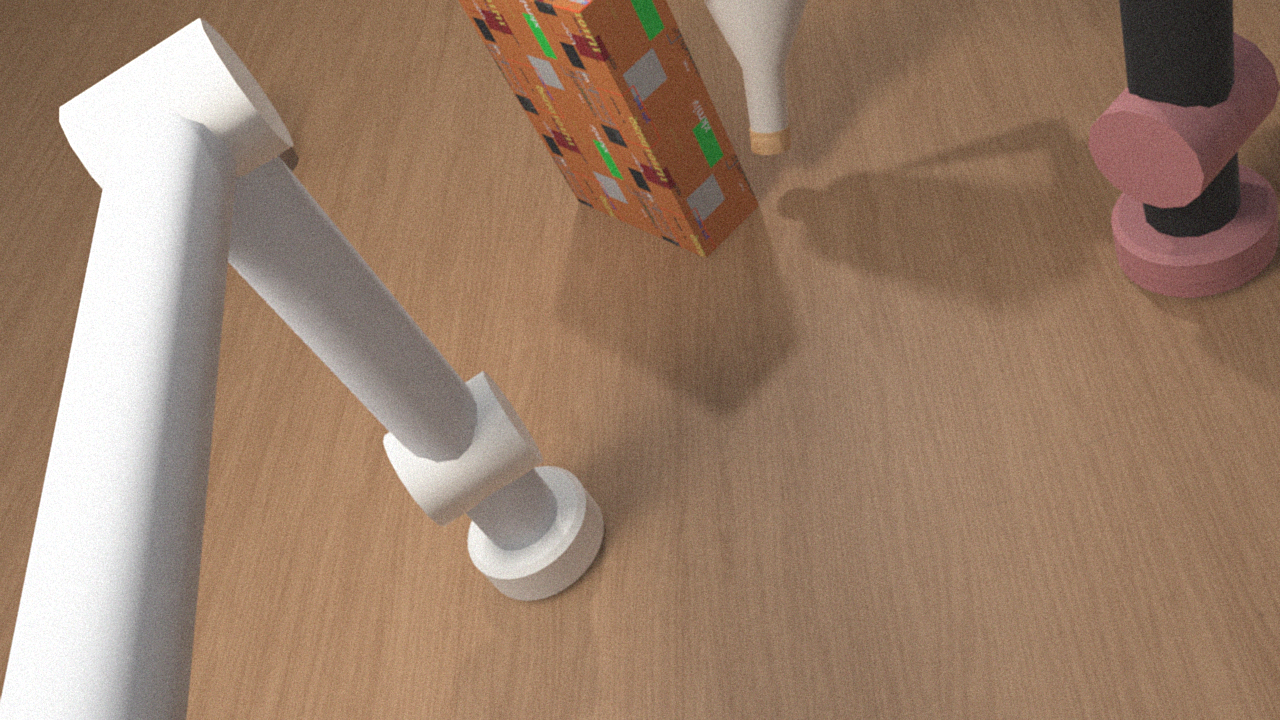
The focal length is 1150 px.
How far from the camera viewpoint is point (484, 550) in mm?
731

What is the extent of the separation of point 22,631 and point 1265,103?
62.4 centimetres

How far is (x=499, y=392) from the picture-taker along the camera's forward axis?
0.695 metres

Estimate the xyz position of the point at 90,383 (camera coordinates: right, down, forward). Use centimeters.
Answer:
(-18.2, 0.8, 38.1)

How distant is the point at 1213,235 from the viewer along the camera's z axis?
2.165 feet

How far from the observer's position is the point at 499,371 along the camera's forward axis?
89.5 cm

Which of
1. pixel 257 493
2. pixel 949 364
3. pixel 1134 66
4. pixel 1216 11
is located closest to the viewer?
pixel 1216 11

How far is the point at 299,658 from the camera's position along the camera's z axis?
2.573 feet

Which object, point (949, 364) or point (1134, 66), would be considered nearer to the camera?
point (1134, 66)

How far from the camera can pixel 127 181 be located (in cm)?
44.6

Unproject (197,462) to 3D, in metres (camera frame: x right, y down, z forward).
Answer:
(-0.146, 0.034, 0.382)

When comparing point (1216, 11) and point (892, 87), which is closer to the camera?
point (1216, 11)

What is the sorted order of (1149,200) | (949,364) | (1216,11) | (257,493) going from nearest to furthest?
(1216,11), (1149,200), (949,364), (257,493)

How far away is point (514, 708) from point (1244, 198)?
1.710 feet

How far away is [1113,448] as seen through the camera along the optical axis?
638 mm

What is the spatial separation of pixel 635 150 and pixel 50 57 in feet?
4.744

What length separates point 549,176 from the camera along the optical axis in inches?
41.12

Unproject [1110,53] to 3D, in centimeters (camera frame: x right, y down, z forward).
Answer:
(34.6, -22.5, 84.7)

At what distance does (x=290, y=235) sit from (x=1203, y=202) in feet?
1.610

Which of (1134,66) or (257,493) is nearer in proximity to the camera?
(1134,66)

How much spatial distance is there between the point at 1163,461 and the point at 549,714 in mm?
372

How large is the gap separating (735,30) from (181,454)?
545 mm

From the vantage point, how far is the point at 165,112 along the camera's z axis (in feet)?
1.547
